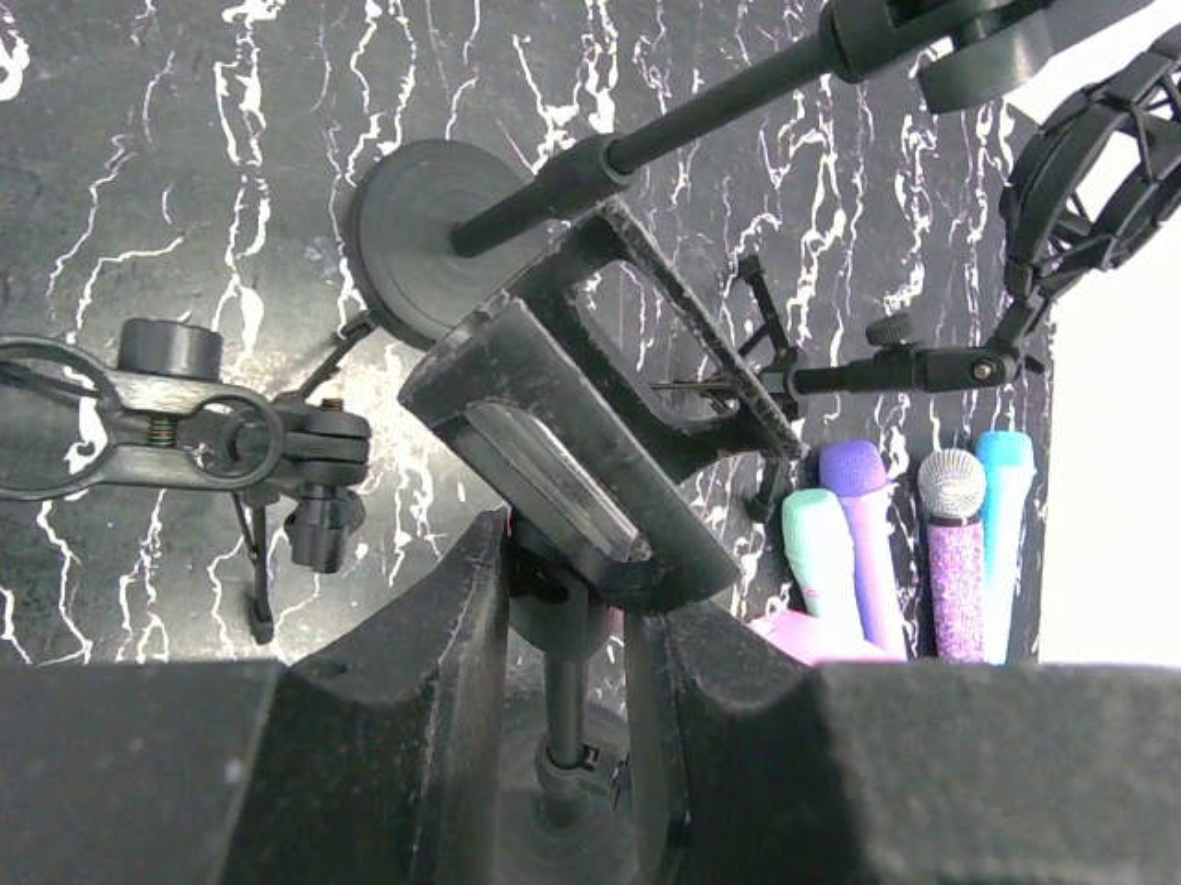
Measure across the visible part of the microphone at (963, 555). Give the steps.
Real span ≈ 4.1 cm
Endpoints: (929, 555), (982, 555)
Apparent span = 982 − 929 = 53 px
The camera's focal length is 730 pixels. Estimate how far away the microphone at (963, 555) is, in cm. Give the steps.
Depth = focal length × real span ÷ apparent span = 730 × 4.1 ÷ 53 = 56.5 cm
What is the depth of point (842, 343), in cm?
55.3
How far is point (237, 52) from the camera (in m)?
0.323
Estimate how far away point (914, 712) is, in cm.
3.3
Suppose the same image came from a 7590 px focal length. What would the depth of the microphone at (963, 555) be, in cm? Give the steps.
Depth = focal length × real span ÷ apparent span = 7590 × 4.1 ÷ 53 = 587.2 cm
